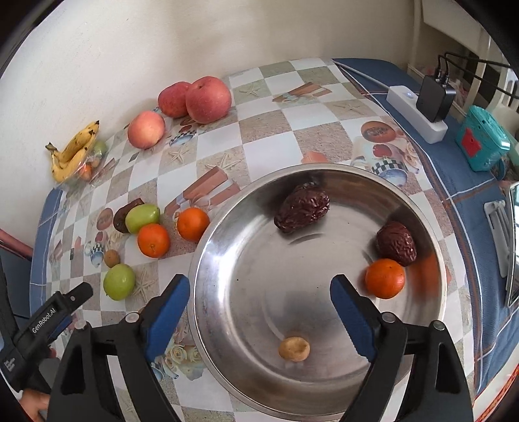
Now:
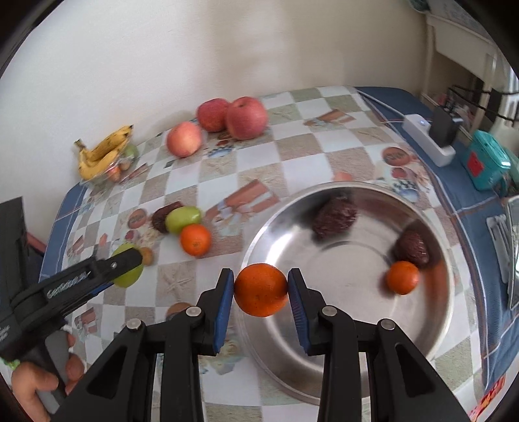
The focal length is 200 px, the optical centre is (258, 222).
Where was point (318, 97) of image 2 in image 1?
[290, 70]
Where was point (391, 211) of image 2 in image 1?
[371, 198]
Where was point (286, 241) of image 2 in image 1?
[247, 237]
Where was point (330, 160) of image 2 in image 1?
[300, 139]
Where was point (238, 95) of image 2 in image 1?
[200, 76]
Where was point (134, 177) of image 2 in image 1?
[103, 174]
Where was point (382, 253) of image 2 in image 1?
[361, 248]
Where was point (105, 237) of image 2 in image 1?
[79, 240]
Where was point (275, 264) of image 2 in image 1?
[234, 264]
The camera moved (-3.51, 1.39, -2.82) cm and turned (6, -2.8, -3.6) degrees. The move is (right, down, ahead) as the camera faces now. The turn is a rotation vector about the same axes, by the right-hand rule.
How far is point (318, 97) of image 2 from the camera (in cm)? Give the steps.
In image 1: (290, 70)
Lens distortion: too large to triangulate
Estimated depth: about 36.0 cm
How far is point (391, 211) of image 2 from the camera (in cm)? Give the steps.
In image 1: (371, 198)
Lens distortion: too large to triangulate
Estimated depth: about 19.8 cm
